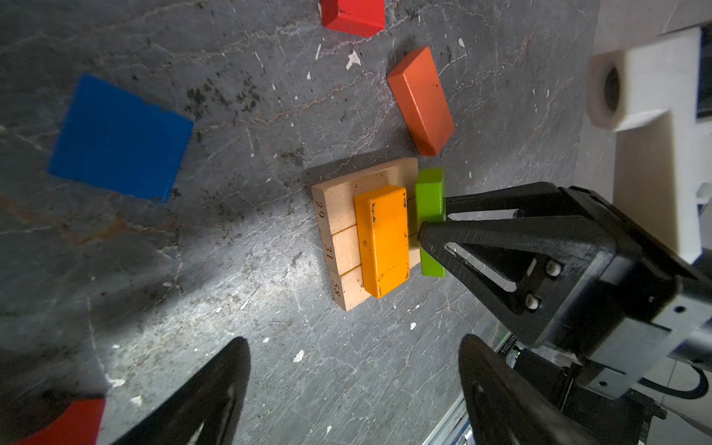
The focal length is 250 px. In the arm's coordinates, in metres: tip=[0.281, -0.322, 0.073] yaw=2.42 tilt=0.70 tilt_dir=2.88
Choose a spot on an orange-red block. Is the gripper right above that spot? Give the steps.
Orange-red block: pixel (414, 79)
Where the gripper would land: (288, 291)
Offset right in the image ≈ 0.077 m
Offset up in the image ≈ 0.114 m
Image right, in the arm's axes = (cos(yaw), sin(yaw)) = (cos(2.42), sin(2.42)) = (-0.751, 0.661)
Image up, in the arm's axes = (-sin(yaw), cos(yaw)) = (-0.661, -0.751)
Move = offset right × image right + offset up × image up = 0.077 × (-0.751, 0.661) + 0.114 × (-0.661, -0.751) = (-0.133, -0.035) m
New position = tip + move = (0.281, -0.322) + (-0.133, -0.035) = (0.148, -0.357) m
Length of the move = √((-0.133)² + (-0.035)²) = 0.138 m
Lined up (within 0.02 m)? 0.138 ≥ 0.02, so no
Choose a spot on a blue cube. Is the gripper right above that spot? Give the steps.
Blue cube: pixel (122, 141)
Where the gripper would land: (288, 291)
Offset right in the image ≈ -0.060 m
Offset up in the image ≈ 0.074 m
Image right, in the arm's axes = (cos(yaw), sin(yaw)) = (cos(2.42), sin(2.42)) = (-0.751, 0.661)
Image up, in the arm's axes = (-sin(yaw), cos(yaw)) = (-0.661, -0.751)
Move = offset right × image right + offset up × image up = -0.060 × (-0.751, 0.661) + 0.074 × (-0.661, -0.751) = (-0.004, -0.095) m
New position = tip + move = (0.281, -0.322) + (-0.004, -0.095) = (0.277, -0.417) m
Length of the move = √((-0.004)² + (-0.095)²) = 0.095 m
Lined up (within 0.02 m)? 0.095 ≥ 0.02, so no
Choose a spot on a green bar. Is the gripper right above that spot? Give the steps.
Green bar: pixel (431, 177)
Where the gripper would land: (288, 291)
Offset right in the image ≈ 0.074 m
Offset up in the image ≈ 0.060 m
Image right, in the arm's axes = (cos(yaw), sin(yaw)) = (cos(2.42), sin(2.42)) = (-0.751, 0.661)
Image up, in the arm's axes = (-sin(yaw), cos(yaw)) = (-0.661, -0.751)
Move = offset right × image right + offset up × image up = 0.074 × (-0.751, 0.661) + 0.060 × (-0.661, -0.751) = (-0.095, 0.004) m
New position = tip + move = (0.281, -0.322) + (-0.095, 0.004) = (0.186, -0.318) m
Length of the move = √((-0.095)² + 0.004²) = 0.095 m
Lined up (within 0.02 m)? 0.095 ≥ 0.02, so no
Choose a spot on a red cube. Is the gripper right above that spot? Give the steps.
Red cube: pixel (357, 17)
Where the gripper would land: (288, 291)
Offset right in the image ≈ 0.033 m
Offset up in the image ≈ 0.133 m
Image right, in the arm's axes = (cos(yaw), sin(yaw)) = (cos(2.42), sin(2.42)) = (-0.751, 0.661)
Image up, in the arm's axes = (-sin(yaw), cos(yaw)) = (-0.661, -0.751)
Move = offset right × image right + offset up × image up = 0.033 × (-0.751, 0.661) + 0.133 × (-0.661, -0.751) = (-0.113, -0.078) m
New position = tip + move = (0.281, -0.322) + (-0.113, -0.078) = (0.168, -0.400) m
Length of the move = √((-0.113)² + (-0.078)²) = 0.137 m
Lined up (within 0.02 m)? 0.137 ≥ 0.02, so no
